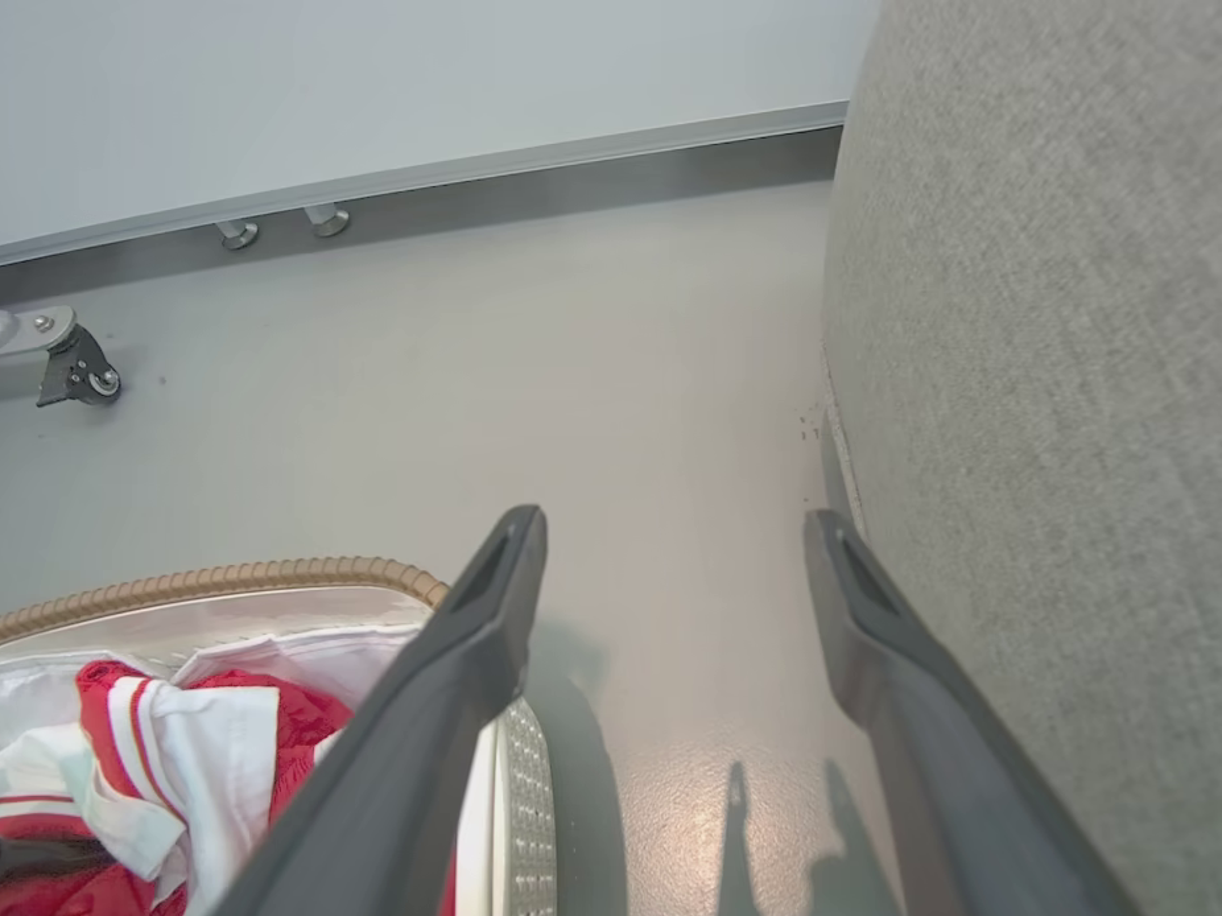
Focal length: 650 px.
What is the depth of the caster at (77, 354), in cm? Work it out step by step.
True size ≈ 6.4 cm
Opposite edges: (77, 325), (79, 400)
Size in pixels = √((79 - 77)² + (400 - 325)²) = 75 px
Depth = focal length · true size / size in pixels = 650 · 6.4 / 75 = 55.5 cm
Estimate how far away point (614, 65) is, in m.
0.476
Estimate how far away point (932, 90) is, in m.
0.170
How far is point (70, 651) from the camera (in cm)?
29.1
